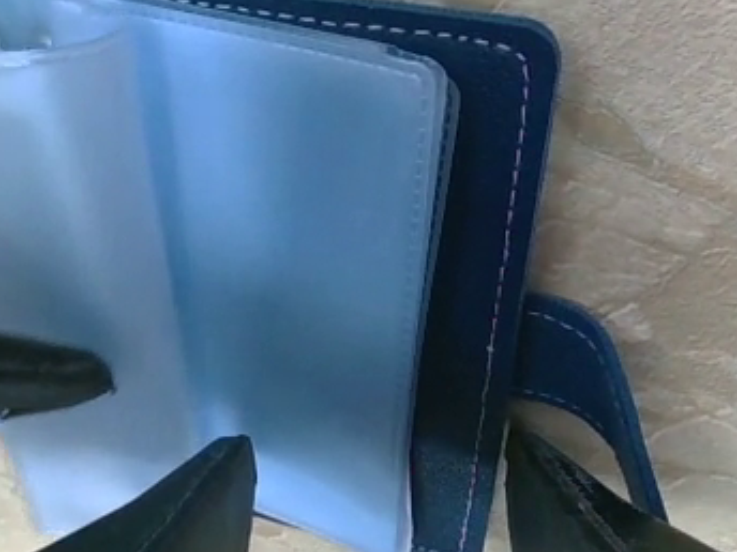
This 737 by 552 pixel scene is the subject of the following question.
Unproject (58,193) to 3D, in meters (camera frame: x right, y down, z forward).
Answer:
(-0.046, -0.012, 0.129)

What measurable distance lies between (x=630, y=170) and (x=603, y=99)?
11mm

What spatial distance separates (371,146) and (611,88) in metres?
0.033

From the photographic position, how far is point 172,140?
0.425ft

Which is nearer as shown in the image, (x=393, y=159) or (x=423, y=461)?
(x=393, y=159)

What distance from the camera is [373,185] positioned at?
12.1 cm

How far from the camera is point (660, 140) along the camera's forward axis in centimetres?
11.4

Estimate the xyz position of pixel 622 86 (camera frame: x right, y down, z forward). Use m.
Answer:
(0.033, -0.025, 0.112)

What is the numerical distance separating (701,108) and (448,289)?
0.143 feet

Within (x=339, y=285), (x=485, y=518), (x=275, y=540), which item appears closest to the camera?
(x=339, y=285)

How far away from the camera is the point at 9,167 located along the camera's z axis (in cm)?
13.0

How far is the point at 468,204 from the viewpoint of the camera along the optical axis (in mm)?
122

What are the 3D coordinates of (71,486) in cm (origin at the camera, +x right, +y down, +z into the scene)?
(-5.7, 4.0, 15.9)

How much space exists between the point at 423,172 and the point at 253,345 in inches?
1.80

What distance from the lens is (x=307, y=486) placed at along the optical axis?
0.518ft

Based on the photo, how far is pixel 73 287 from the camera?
13.7 cm

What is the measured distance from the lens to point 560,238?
125mm

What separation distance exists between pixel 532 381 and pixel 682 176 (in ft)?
0.137

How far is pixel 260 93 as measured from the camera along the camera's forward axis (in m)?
0.121

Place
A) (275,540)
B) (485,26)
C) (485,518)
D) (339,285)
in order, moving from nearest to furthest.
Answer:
(485,26) → (339,285) → (485,518) → (275,540)

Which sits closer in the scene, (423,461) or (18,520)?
(423,461)

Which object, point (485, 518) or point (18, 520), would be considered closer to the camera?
point (485, 518)
